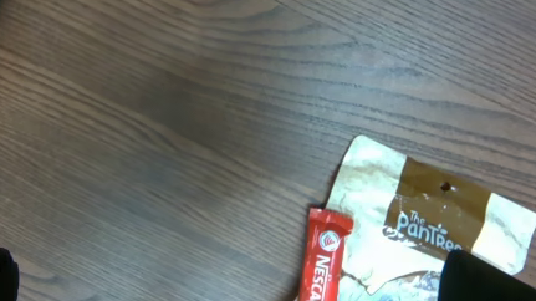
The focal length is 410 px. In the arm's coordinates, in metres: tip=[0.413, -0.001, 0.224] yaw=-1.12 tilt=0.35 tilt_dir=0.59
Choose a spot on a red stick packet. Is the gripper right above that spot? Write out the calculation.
Red stick packet: at (328, 223)
Where the gripper would land: (238, 141)
Offset right in the picture ≈ 0.070 m
Offset up in the picture ≈ -0.059 m
Picture right, in the arm's axes = (cos(yaw), sin(yaw)) = (cos(-1.12), sin(-1.12)) = (0.436, -0.900)
Picture up, in the arm's axes = (-sin(yaw), cos(yaw)) = (0.900, 0.436)
Move = offset right * picture right + offset up * picture up = 0.070 * (0.436, -0.900) + (-0.059) * (0.900, 0.436) = (-0.023, -0.089) m
New position = tip + move = (0.413, -0.001) + (-0.023, -0.089) = (0.390, -0.090) m
Distance to move = sqrt((-0.023)^2 + (-0.089)^2) = 0.092 m
Lined up (within 0.02 m)? 0.092 >= 0.02, so no
